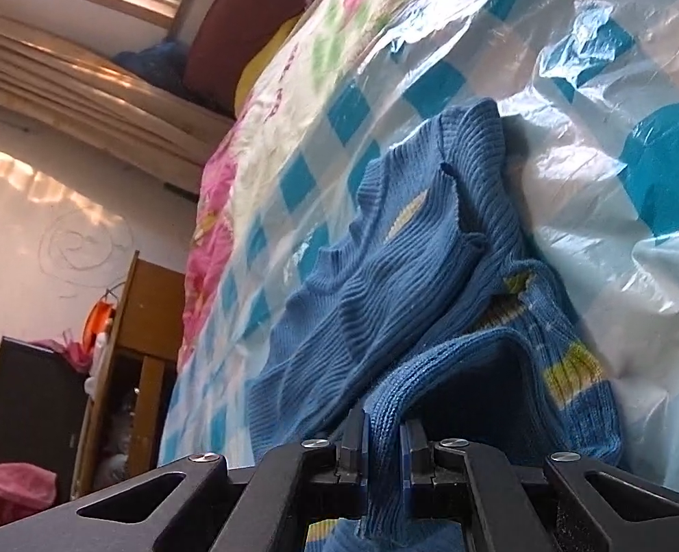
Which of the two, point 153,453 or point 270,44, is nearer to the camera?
point 153,453

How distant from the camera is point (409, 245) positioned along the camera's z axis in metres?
0.31

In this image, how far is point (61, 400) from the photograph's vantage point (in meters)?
1.58

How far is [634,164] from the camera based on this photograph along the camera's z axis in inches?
7.69

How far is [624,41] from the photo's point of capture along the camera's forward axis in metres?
0.22

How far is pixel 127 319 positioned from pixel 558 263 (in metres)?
1.55

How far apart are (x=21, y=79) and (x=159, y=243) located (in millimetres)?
1153

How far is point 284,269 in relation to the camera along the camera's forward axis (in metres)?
0.56

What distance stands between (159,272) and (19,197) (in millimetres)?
1047

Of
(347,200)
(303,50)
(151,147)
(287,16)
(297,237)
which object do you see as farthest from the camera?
(151,147)

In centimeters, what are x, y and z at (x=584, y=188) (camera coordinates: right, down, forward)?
(11.6, -4.3, 22.2)

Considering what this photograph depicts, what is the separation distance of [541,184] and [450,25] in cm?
19.5

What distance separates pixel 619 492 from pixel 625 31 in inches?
9.82

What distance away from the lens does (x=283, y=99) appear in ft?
3.04

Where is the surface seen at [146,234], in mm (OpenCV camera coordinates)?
(-939, -207, 2357)

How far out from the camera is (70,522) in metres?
0.06

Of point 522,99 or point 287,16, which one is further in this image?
point 287,16

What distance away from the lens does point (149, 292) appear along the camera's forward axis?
64.59 inches

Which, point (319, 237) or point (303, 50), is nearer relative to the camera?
point (319, 237)

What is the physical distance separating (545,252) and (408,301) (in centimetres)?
8.3

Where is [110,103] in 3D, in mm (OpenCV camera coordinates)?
(-1101, -821, 2173)

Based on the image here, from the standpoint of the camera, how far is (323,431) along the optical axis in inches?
13.95

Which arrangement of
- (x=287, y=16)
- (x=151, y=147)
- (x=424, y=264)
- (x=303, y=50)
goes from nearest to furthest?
1. (x=424, y=264)
2. (x=303, y=50)
3. (x=287, y=16)
4. (x=151, y=147)
